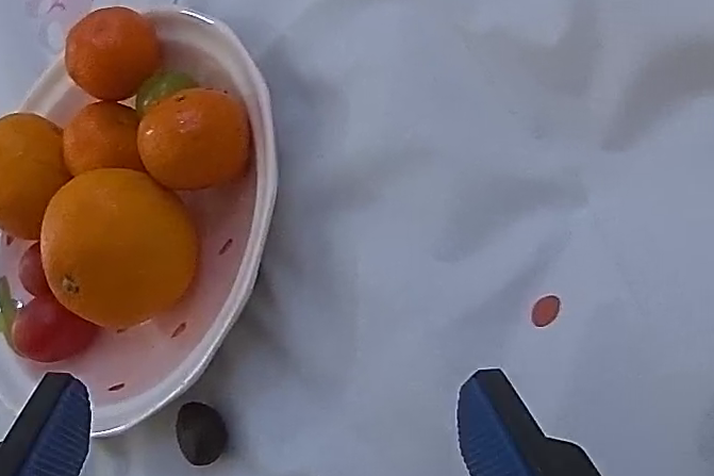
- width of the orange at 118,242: 0.061 meters
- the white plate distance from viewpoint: 0.264 meters
